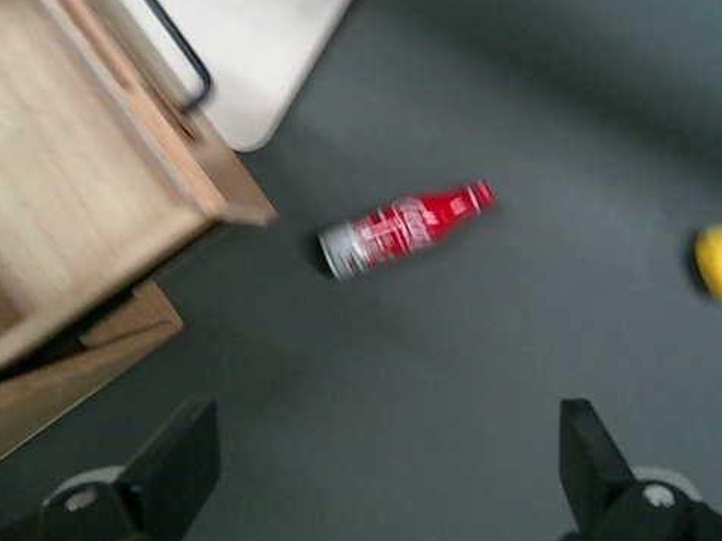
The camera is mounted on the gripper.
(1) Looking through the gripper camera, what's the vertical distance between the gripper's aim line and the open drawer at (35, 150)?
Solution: up 0.063 m
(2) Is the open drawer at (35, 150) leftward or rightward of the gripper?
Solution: left
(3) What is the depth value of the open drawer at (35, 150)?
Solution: 0.403 m
